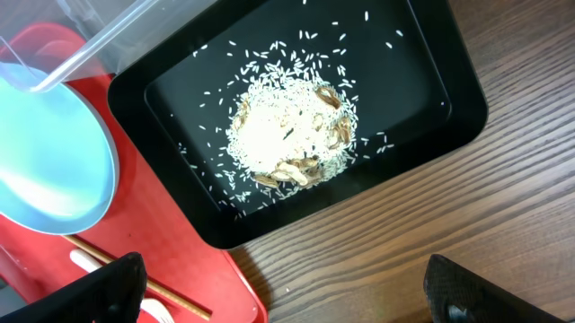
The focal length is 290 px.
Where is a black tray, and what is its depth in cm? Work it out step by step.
Position in the image: (422, 103)
Edge pixels: (146, 159), (455, 24)
Apparent span = √((455 − 146)² + (159 − 24)²) = 337 px
Physical span ≈ 27.0 cm
Distance from the camera = focal length × physical span ÷ apparent span = 290 × 27.0 ÷ 337 = 23.2 cm
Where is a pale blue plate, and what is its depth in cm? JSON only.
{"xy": [58, 156], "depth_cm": 31.4}
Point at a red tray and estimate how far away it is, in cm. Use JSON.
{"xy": [145, 227], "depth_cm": 33.6}
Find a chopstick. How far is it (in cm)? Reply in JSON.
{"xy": [70, 238], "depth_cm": 35.0}
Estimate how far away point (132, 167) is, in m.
0.312
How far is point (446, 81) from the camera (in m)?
0.244
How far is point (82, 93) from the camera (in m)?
0.291
